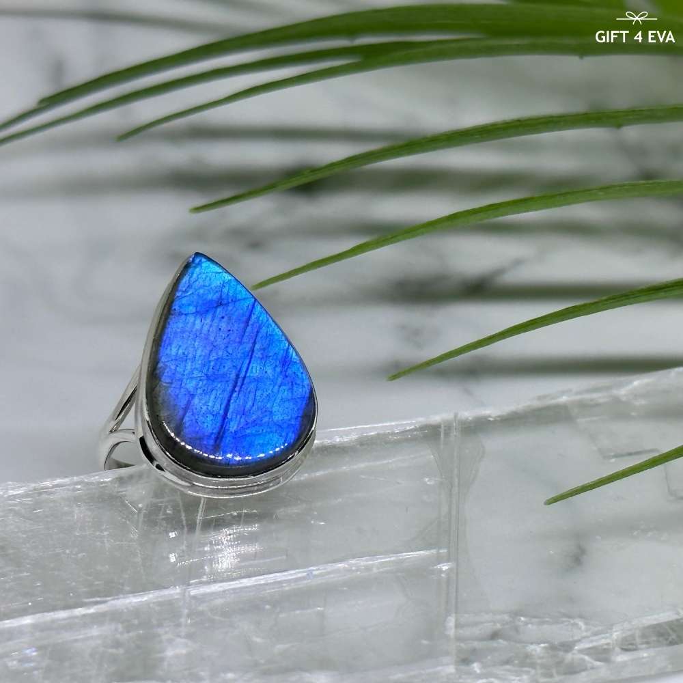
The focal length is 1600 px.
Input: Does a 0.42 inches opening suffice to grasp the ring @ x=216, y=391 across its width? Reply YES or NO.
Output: NO
